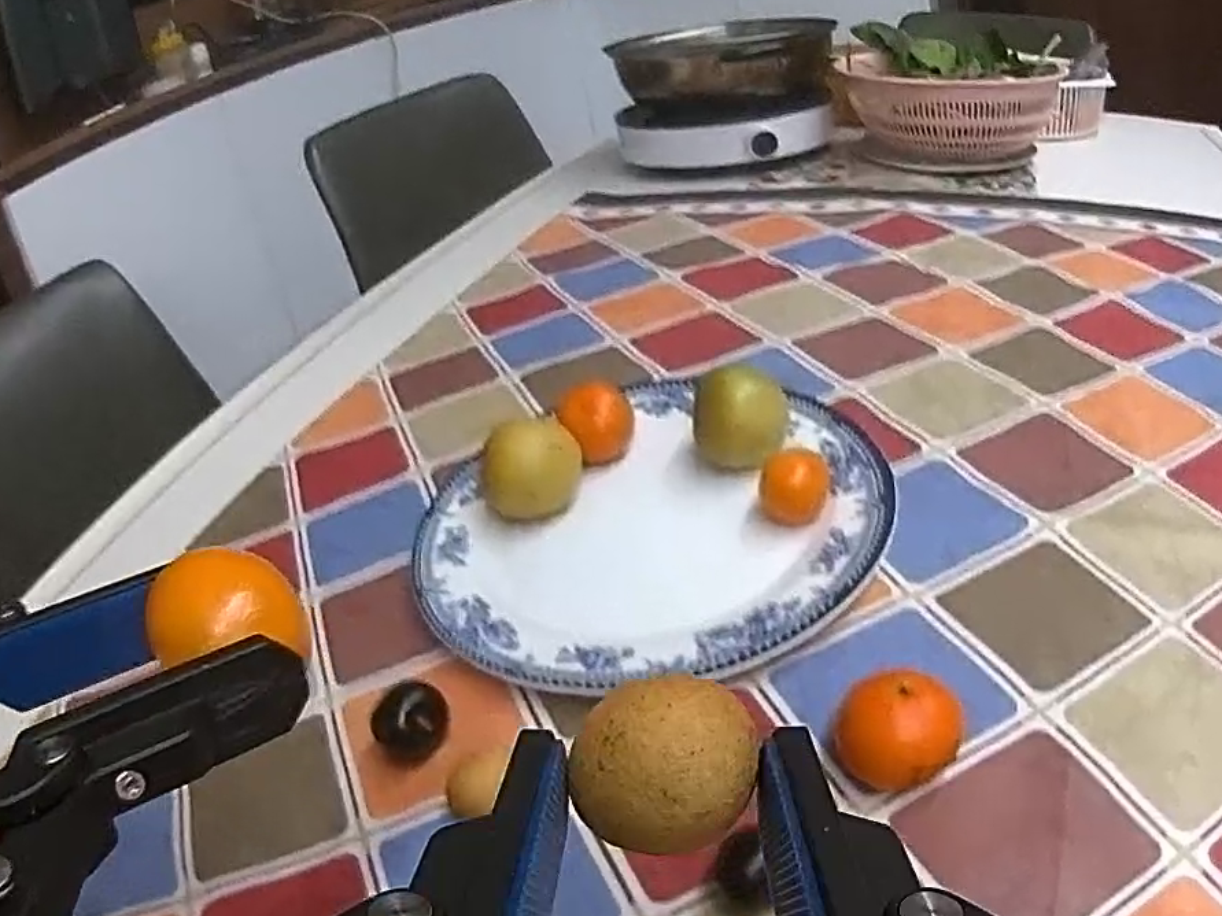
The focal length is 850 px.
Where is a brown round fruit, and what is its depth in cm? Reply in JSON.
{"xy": [664, 783], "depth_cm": 10.9}
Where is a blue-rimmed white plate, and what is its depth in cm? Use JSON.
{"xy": [650, 598], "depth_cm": 34.7}
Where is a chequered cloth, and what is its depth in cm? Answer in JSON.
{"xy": [1199, 543], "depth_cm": 31.8}
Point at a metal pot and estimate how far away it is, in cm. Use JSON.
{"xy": [723, 65], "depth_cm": 74.8}
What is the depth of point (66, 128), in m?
1.068
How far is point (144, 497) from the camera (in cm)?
49.8
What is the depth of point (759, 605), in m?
0.328
